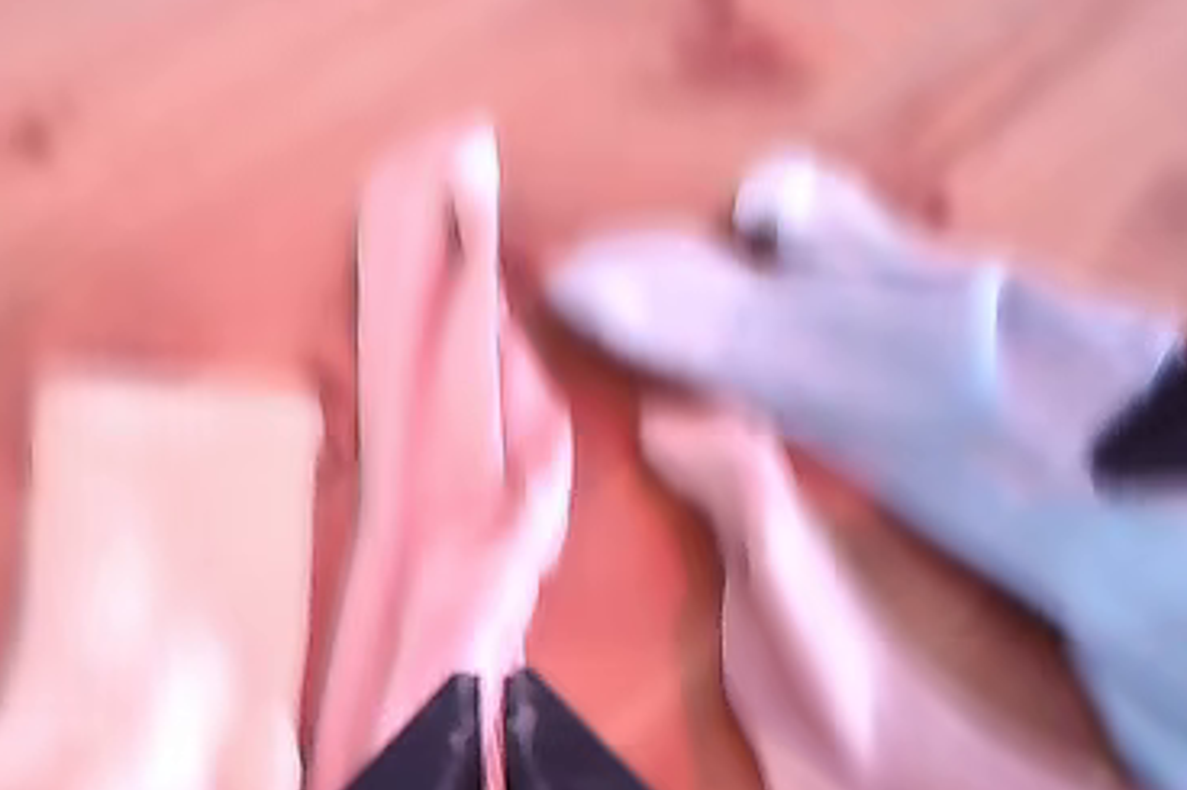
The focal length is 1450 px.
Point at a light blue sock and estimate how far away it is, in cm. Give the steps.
Location: (956, 382)
Edge pixels: (962, 558), (1161, 321)
Apparent size = √((1161 - 962)² + (558 - 321)²) = 309 px
Real size ≈ 8.9 cm
Depth = focal length × real size / apparent size = 1450 × 8.9 / 309 = 41.8 cm
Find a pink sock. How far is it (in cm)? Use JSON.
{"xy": [462, 417], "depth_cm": 36.0}
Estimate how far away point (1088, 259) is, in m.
0.467
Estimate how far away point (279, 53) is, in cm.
44.7
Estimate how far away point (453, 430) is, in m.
0.359
